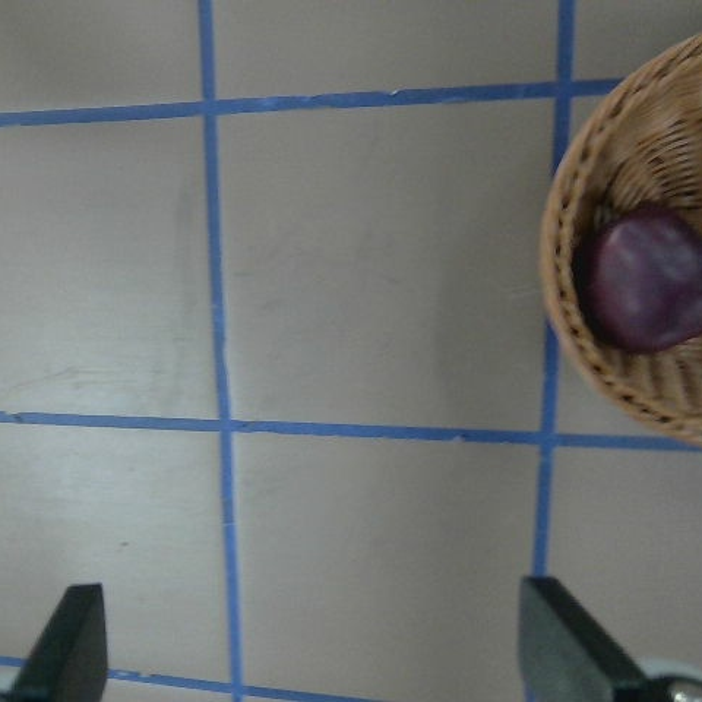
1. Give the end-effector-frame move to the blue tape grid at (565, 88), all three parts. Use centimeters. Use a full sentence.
The TCP reaches the blue tape grid at (565, 88) after a tool-frame translation of 18.4 cm right, 19.4 cm up and 29.8 cm forward.
